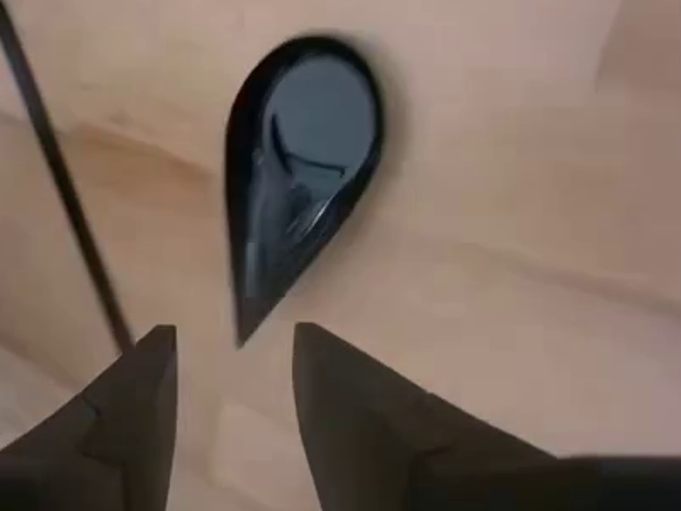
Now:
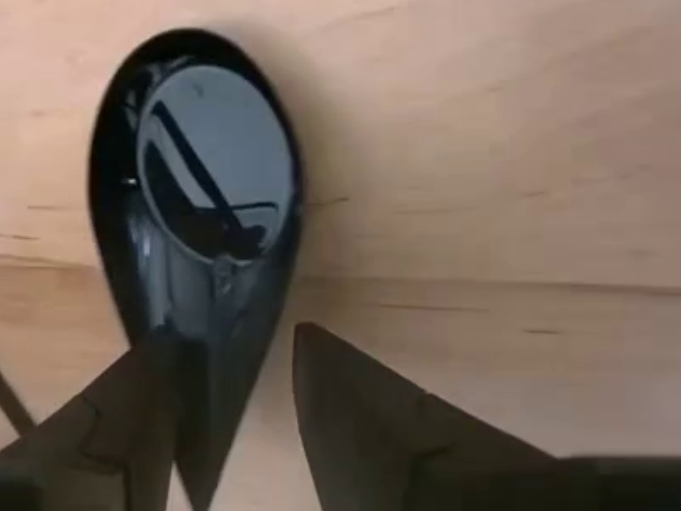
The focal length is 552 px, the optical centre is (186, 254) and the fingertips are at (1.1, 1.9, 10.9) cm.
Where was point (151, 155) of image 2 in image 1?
[275, 117]
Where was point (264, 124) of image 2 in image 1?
[367, 113]
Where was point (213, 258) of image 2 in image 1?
[297, 192]
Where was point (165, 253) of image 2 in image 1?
[267, 184]
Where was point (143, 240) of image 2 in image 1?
[258, 172]
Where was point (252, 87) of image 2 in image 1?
[367, 86]
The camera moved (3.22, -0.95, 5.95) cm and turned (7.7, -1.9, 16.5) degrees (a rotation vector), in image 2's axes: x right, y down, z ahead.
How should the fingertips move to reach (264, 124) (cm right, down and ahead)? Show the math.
Same point in image 1: (367, 113)
Lens distortion: small
With the camera's turn undone = (367, 113) rotated by (-7.7, 1.9, -16.5) degrees = (345, 141)
Parallax in x = 345 − 264 = 81 px
Pixels from centre = 345 − 186 = 159 px
Depth = (focal length × move right − pixels from centre × move ahead) / parallax = (552 × 3.22 − 159 × 5.95) / 81 = (1777.44 − 946.05) / 81 = 831.39 / 81 = 10.3 cm
Right of the camera = (x − centre x) × depth / focal length = (264 − 186) × 10.3 / 552 = 1.5 cm
Down from the camera = (y − centre y) × depth / focal length = (124 − 254) × 10.3 / 552 = -2.4 cm
From the fingertips = (right, down, depth) − fingertips = (1.5, -2.4, 10.3) − (1.1, 1.9, 10.9) = (0.4, -4.3, -0.6) cm
Between the fingers? no
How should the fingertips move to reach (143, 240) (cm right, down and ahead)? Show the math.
Same point in image 1: (258, 172)
Lens distortion: small
With the camera's turn undone = (258, 172) rotated by (-7.7, 1.9, -16.5) degrees = (260, 226)
Parallax in x = 260 − 143 = 117 px
Pixels from centre = 260 − 186 = 74 px
Depth = (focal length × move right − pixels from centre × move ahead) / parallax = (552 × 3.22 − 74 × 5.95) / 117 = (1777.44 − 440.3) / 117 = 1337.14 / 117 = 11.4 cm
Right of the camera = (x − centre x) × depth / focal length = (143 − 186) × 11.4 / 552 = -0.9 cm
Down from the camera = (y − centre y) × depth / focal length = (240 − 254) × 11.4 / 552 = -0.3 cm
From the fingertips = (right, down, depth) − fingertips = (-0.9, -0.3, 11.4) − (1.1, 1.9, 10.9) = (-2.0, -2.2, 0.5) cm
Between the fingers? maybe
